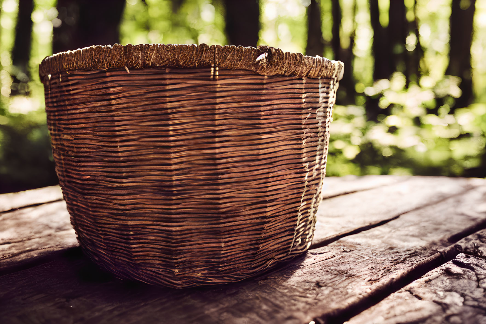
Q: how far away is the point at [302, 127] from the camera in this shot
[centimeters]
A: 49.4 cm
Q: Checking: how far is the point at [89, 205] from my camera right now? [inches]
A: 19.4 in
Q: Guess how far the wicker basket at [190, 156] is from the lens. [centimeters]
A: 44.6 cm
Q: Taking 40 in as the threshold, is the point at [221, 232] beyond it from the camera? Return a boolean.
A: False
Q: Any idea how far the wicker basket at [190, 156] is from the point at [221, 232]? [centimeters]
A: 9.4 cm
